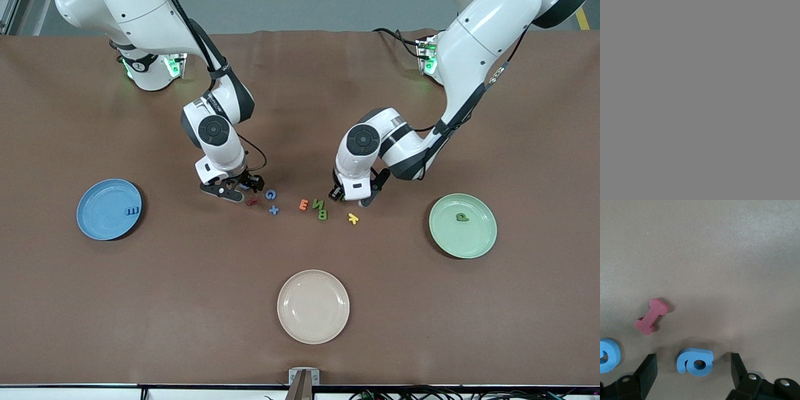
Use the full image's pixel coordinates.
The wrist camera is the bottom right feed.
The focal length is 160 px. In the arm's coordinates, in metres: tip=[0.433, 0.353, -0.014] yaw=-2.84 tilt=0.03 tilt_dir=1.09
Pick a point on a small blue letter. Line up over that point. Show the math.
Small blue letter: pixel (695, 361)
Going straight down, the gripper lands at: (693, 359)
Error right in the image ≈ 0.002 m
Error up in the image ≈ 0.003 m
Image right, in the arm's axes = (cos(yaw), sin(yaw)) = (cos(-2.84), sin(-2.84)) = (-0.955, -0.297)
Image up, in the arm's axes = (-sin(yaw), cos(yaw)) = (0.297, -0.955)
Move = error right · image right + error up · image up = 0.002 · (-0.955, -0.297) + 0.003 · (0.297, -0.955) = (-0.001, -0.003) m
New position = tip + move = (0.433, 0.353) + (-0.001, -0.003) = (0.432, 0.350) m
Distance to move = √((-0.001)² + (-0.003)²) = 0.003 m
Lined up before the move (within 0.02 m)? 0.003 < 0.02, so yes
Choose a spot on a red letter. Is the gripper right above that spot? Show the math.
Red letter: pixel (652, 317)
Going straight down, the gripper lands at: (693, 359)
Error right in the image ≈ -0.034 m
Error up in the image ≈ 0.048 m
Image right, in the arm's axes = (cos(yaw), sin(yaw)) = (cos(-2.84), sin(-2.84)) = (-0.955, -0.297)
Image up, in the arm's axes = (-sin(yaw), cos(yaw)) = (0.297, -0.955)
Move = error right · image right + error up · image up = -0.034 · (-0.955, -0.297) + 0.048 · (0.297, -0.955) = (0.047, -0.036) m
New position = tip + move = (0.433, 0.353) + (0.047, -0.036) = (0.480, 0.317) m
Distance to move = √(0.047² + (-0.036)²) = 0.059 m
Lined up (within 0.02 m)? 0.059 ≥ 0.02, so no
